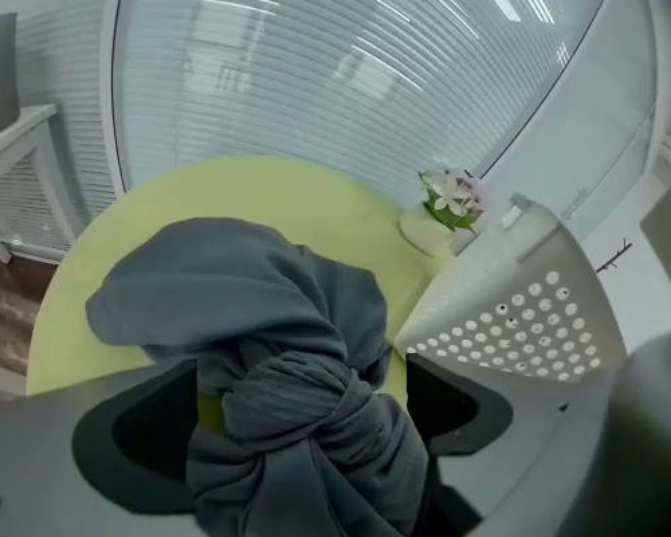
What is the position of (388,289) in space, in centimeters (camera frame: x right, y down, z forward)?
(8.6, 3.4, 32.6)

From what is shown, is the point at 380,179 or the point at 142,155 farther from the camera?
the point at 380,179

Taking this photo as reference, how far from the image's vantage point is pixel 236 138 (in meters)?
0.40

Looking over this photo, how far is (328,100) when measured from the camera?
0.38 m

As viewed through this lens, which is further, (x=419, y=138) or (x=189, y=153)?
(x=419, y=138)

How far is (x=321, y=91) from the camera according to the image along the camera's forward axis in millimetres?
360

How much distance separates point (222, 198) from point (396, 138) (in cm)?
47.8

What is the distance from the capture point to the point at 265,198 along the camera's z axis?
12.55 inches

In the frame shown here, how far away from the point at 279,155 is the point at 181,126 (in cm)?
25.1

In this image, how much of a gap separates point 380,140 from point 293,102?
0.25 m

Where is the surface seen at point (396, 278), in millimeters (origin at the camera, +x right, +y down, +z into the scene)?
(107, 18, 355)

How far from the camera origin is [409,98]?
0.41 meters

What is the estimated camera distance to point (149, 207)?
20.0cm

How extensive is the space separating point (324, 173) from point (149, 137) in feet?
1.48

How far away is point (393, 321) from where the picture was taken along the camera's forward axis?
0.948 feet

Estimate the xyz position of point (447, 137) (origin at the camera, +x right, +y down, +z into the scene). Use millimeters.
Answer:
(342, -381, 509)

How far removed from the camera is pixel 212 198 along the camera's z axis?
264 millimetres

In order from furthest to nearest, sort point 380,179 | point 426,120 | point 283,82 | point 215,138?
point 380,179 > point 426,120 > point 215,138 > point 283,82

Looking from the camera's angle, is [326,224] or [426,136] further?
[426,136]

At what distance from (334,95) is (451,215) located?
0.36 m

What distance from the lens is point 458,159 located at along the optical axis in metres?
0.58

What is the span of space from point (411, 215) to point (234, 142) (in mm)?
449

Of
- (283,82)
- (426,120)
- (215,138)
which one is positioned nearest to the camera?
(283,82)
